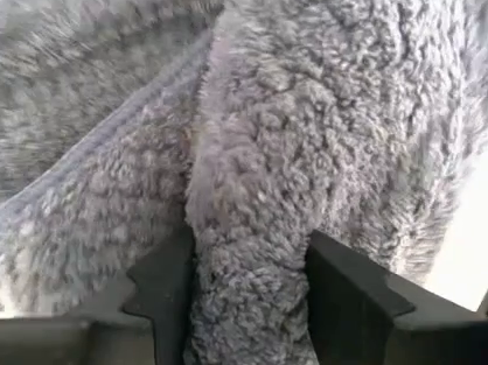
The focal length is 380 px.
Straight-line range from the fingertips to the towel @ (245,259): 1.6 cm.
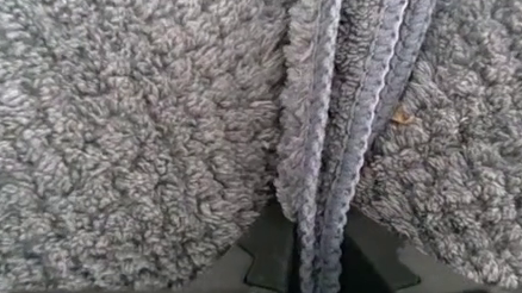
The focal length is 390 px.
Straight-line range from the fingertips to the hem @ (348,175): 2.8 cm.
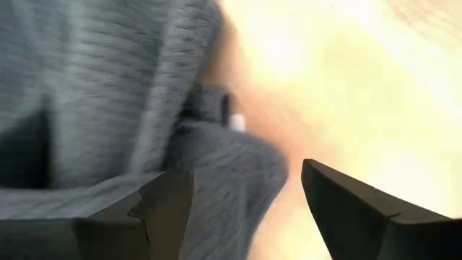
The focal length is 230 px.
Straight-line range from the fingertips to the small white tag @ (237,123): 5.0 cm.
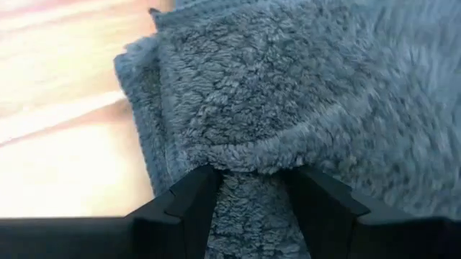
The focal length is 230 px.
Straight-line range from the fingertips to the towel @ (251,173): 0.9 cm.
